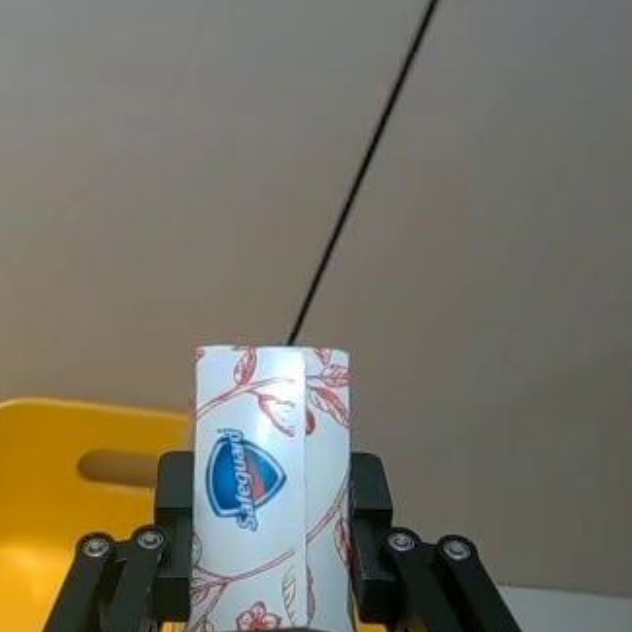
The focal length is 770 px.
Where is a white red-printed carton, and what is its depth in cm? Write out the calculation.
Location: (269, 452)
Edges: (193, 491), (349, 491)
Size in the image = 349 - 193 = 156 px
Physical size ≈ 3.2 cm
Depth = focal length · physical size / size in the image = 770 · 3.2 / 156 = 15.8 cm
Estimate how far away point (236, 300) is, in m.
0.392
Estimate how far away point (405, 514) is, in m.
0.505
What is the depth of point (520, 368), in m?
0.436
